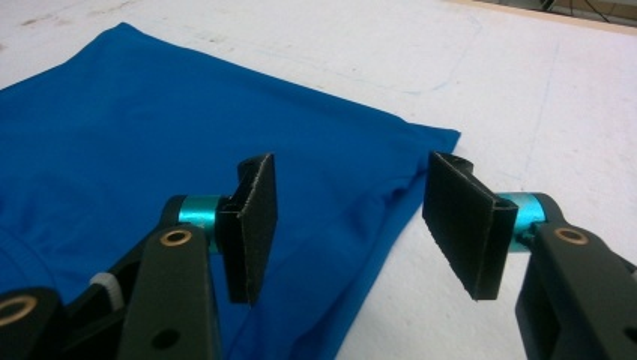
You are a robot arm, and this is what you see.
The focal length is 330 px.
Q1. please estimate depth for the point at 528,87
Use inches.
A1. In camera coordinates, the point at 528,87 has a depth of 10.1 inches.

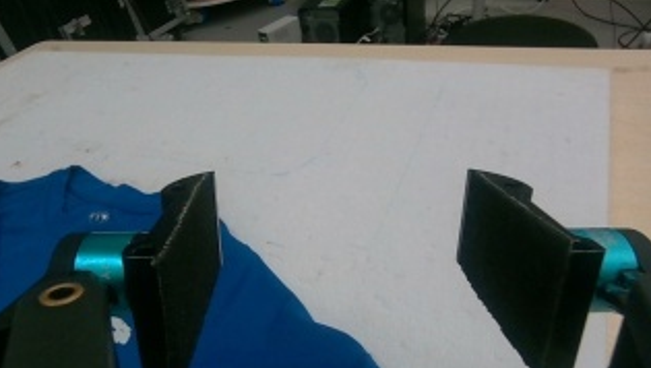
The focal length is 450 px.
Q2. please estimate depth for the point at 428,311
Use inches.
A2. In camera coordinates, the point at 428,311 has a depth of 9.2 inches.

